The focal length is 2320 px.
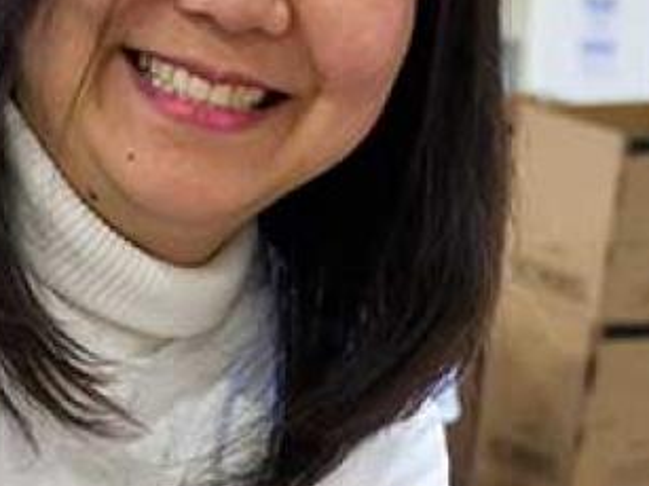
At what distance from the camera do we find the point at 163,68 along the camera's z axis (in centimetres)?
104

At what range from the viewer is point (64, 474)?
3.51ft

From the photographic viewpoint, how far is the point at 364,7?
104cm

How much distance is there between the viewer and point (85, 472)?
108 cm

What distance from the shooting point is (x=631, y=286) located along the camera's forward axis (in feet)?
9.81

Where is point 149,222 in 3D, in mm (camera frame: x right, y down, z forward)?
(-84, -9, 1107)

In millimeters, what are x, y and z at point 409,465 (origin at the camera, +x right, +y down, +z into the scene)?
(44, 119, 1231)

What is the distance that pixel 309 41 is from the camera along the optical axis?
103 cm

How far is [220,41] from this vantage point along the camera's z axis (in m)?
1.02

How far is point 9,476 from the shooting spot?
3.46 ft

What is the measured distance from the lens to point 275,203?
1212 mm

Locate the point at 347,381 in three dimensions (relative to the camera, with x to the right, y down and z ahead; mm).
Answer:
(11, 70, 1172)
